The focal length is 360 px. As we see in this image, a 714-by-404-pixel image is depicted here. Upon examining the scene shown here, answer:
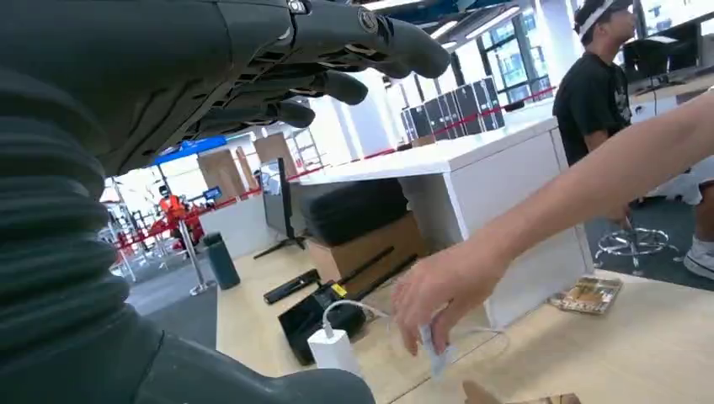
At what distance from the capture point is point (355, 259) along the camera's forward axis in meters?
0.701

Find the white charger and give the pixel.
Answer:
(333,348)

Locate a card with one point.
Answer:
(437, 365)
